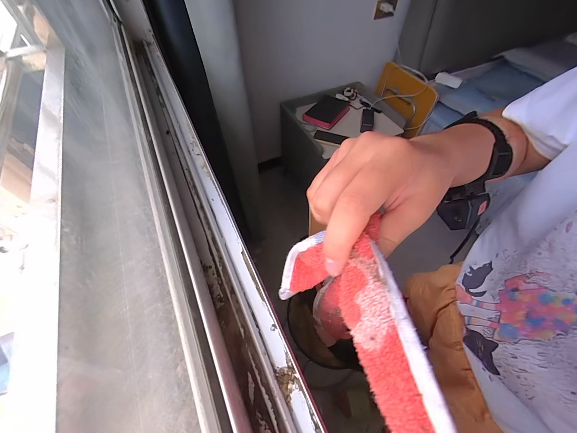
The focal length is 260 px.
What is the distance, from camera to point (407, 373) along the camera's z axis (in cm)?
10.3

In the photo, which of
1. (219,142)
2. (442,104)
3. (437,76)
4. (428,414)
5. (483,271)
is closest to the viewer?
(428,414)

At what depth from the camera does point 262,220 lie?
1.26m

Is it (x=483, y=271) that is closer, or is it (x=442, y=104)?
(x=483, y=271)

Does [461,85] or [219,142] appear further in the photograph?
[461,85]

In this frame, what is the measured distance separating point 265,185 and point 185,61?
657 millimetres

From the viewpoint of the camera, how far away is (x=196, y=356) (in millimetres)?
161

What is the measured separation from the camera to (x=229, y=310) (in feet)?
0.79

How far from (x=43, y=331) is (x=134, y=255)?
9.0 centimetres

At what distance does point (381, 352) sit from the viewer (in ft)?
0.36

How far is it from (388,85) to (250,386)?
1.52m

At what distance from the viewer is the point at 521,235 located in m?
0.30

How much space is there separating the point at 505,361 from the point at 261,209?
105.8cm

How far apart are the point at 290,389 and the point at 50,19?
28.57 inches

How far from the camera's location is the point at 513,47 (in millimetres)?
1400

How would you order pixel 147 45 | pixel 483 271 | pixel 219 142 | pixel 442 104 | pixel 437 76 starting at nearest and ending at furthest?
pixel 483 271 < pixel 147 45 < pixel 219 142 < pixel 442 104 < pixel 437 76

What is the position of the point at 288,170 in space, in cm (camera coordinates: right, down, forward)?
(-0.3, -29.1, 162.2)

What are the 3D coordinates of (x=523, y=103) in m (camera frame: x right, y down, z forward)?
(0.228, -0.110, 0.252)

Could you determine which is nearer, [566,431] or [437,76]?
[566,431]

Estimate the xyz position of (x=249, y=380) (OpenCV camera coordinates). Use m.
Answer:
(-0.031, 0.130, 0.206)

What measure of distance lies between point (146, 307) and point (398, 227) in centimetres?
23.0

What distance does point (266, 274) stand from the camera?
4.439ft

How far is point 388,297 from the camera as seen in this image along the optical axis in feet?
0.40
